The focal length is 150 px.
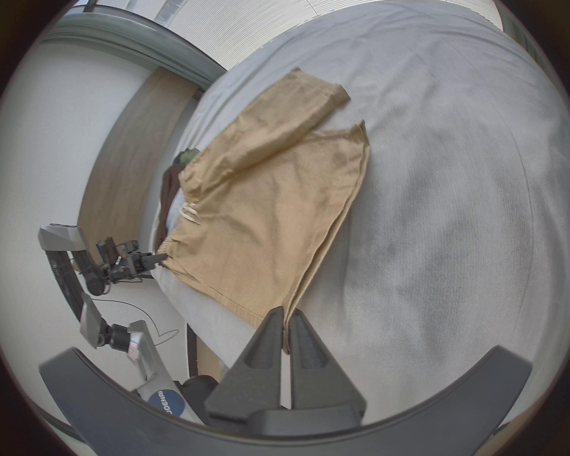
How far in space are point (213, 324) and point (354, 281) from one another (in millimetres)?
294

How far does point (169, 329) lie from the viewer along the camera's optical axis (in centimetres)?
84.3

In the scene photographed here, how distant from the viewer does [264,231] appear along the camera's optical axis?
22.1 centimetres

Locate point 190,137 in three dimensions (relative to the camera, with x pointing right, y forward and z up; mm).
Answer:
(-522, 692, 504)

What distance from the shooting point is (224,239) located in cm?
27.2

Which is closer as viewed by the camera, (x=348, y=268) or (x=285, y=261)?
(x=348, y=268)

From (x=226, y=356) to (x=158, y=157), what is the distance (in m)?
1.13

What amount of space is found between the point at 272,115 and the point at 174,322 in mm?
1371

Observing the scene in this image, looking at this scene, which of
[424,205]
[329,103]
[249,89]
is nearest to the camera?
[424,205]

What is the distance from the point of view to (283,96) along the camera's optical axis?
0.27 meters

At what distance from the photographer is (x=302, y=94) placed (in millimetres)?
236

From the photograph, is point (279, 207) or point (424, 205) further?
point (279, 207)

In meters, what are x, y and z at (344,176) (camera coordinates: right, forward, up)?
(0.070, 0.167, 0.060)

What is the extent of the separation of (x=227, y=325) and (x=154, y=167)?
1.04 meters

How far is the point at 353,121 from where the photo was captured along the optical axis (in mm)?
173

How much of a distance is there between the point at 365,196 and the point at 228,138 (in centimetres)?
36.0

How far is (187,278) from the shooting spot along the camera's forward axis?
30.3 centimetres

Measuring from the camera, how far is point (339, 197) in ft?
0.52

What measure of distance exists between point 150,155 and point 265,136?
99.3 cm

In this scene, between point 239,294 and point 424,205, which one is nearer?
point 424,205

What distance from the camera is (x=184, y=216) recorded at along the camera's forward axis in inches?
14.10

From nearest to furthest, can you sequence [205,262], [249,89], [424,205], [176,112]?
[424,205] < [205,262] < [249,89] < [176,112]

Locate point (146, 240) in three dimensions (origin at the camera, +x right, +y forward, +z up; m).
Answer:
(-0.836, 0.733, -0.075)
